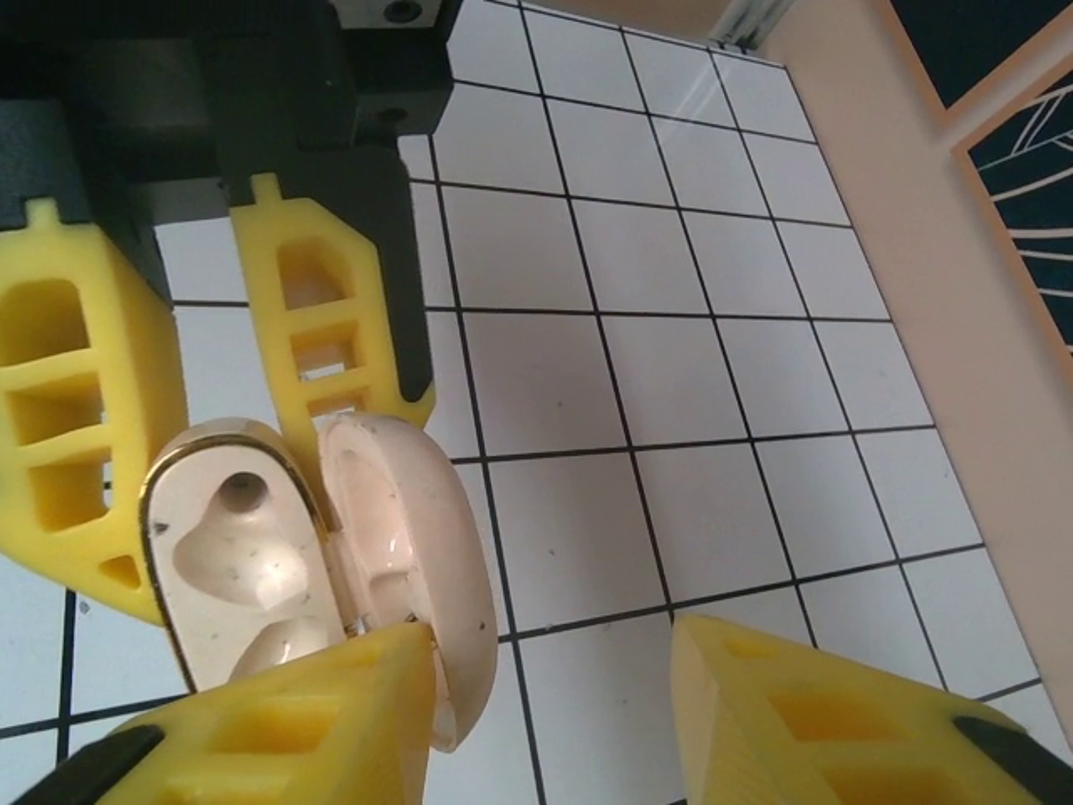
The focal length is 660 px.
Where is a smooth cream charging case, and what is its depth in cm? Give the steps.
Position in the image: (259, 586)
Endpoints: (156, 592), (486, 578)
Apparent size = √((486 - 156)² + (592 - 578)²) = 330 px
True size ≈ 4.5 cm
Depth = focal length × true size / apparent size = 660 × 4.5 / 330 = 9.0 cm
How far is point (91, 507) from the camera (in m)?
0.098
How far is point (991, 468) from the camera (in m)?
0.511
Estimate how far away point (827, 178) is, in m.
0.634
